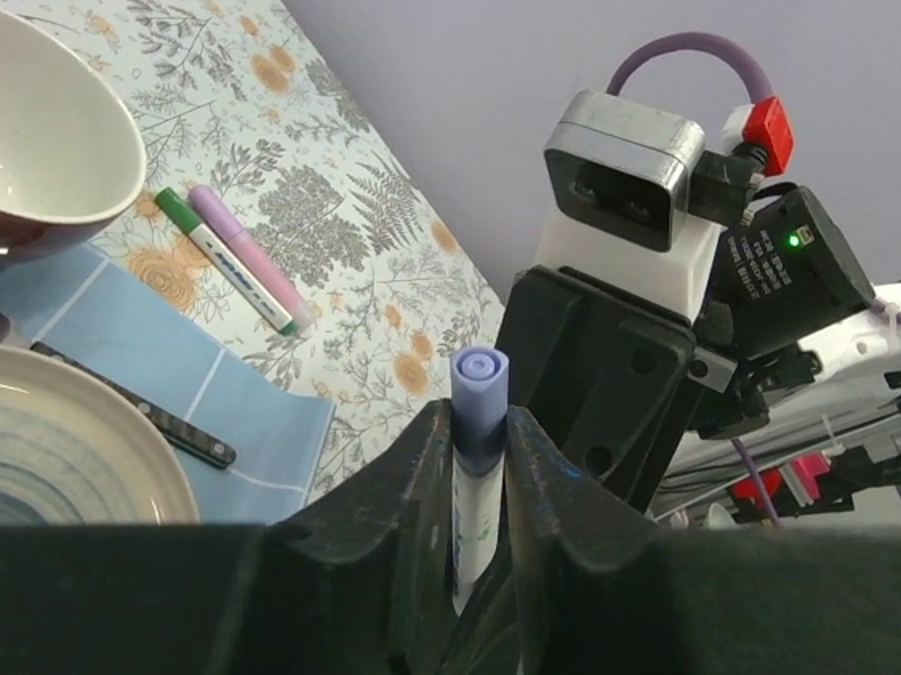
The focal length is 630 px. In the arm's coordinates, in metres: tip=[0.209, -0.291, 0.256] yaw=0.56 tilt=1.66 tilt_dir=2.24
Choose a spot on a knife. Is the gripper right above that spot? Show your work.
Knife: at (186, 434)
Spot straight below the gripper: (36, 654)
Gap right in the picture ~ 0.014 m
Gap up in the picture ~ 0.118 m
Picture right, in the arm's axes = (cos(yaw), sin(yaw)) = (cos(0.56), sin(0.56)) = (0.847, 0.531)
Picture up, in the arm's axes = (-sin(yaw), cos(yaw)) = (-0.531, 0.847)
Move = gap right * picture right + gap up * picture up = 0.014 * (0.847, 0.531) + 0.118 * (-0.531, 0.847) = (-0.051, 0.107) m
New position = tip + move = (0.209, -0.291) + (-0.051, 0.107) = (0.158, -0.184) m
Length of the move = sqrt((-0.051)**2 + 0.107**2) = 0.119 m
Lined up (within 0.02 m)? 0.119 >= 0.02, so no
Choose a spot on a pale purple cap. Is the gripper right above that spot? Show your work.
Pale purple cap: at (479, 397)
Spot straight below the gripper: (36, 654)
Gap right in the picture ~ -0.014 m, after correcting for the viewing angle (in raw pixels, the point is right of the landing spot)
Gap up in the picture ~ -0.010 m, after correcting for the viewing angle (in raw pixels, the point is above the landing spot)
Picture right, in the arm's axes = (cos(yaw), sin(yaw)) = (cos(0.56), sin(0.56)) = (0.847, 0.531)
Picture up, in the arm's axes = (-sin(yaw), cos(yaw)) = (-0.531, 0.847)
Move = gap right * picture right + gap up * picture up = -0.014 * (0.847, 0.531) + (-0.010) * (-0.531, 0.847) = (-0.007, -0.016) m
New position = tip + move = (0.209, -0.291) + (-0.007, -0.016) = (0.202, -0.307) m
Length of the move = sqrt((-0.007)**2 + (-0.016)**2) = 0.017 m
Lined up (within 0.02 m)? 0.017 < 0.02, so yes
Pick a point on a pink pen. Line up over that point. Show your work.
Pink pen: at (269, 263)
Spot straight below the gripper: (36, 654)
Gap right in the picture ~ 0.011 m
Gap up in the picture ~ 0.259 m
Picture right, in the arm's axes = (cos(yaw), sin(yaw)) = (cos(0.56), sin(0.56)) = (0.847, 0.531)
Picture up, in the arm's axes = (-sin(yaw), cos(yaw)) = (-0.531, 0.847)
Move = gap right * picture right + gap up * picture up = 0.011 * (0.847, 0.531) + 0.259 * (-0.531, 0.847) = (-0.128, 0.225) m
New position = tip + move = (0.209, -0.291) + (-0.128, 0.225) = (0.081, -0.066) m
Length of the move = sqrt((-0.128)**2 + 0.225**2) = 0.259 m
Lined up before the move (within 0.02 m)? 0.259 >= 0.02, so no
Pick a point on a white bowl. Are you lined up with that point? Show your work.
White bowl: at (56, 144)
Spot straight below the gripper: (36, 654)
Gap right in the picture ~ -0.119 m, after correcting for the viewing angle (in raw pixels, the point is right of the landing spot)
Gap up in the picture ~ 0.194 m
Picture right, in the arm's axes = (cos(yaw), sin(yaw)) = (cos(0.56), sin(0.56)) = (0.847, 0.531)
Picture up, in the arm's axes = (-sin(yaw), cos(yaw)) = (-0.531, 0.847)
Move = gap right * picture right + gap up * picture up = -0.119 * (0.847, 0.531) + 0.194 * (-0.531, 0.847) = (-0.204, 0.101) m
New position = tip + move = (0.209, -0.291) + (-0.204, 0.101) = (0.005, -0.190) m
Length of the move = sqrt((-0.204)**2 + 0.101**2) = 0.228 m
Lined up (within 0.02 m)? 0.228 >= 0.02, so no
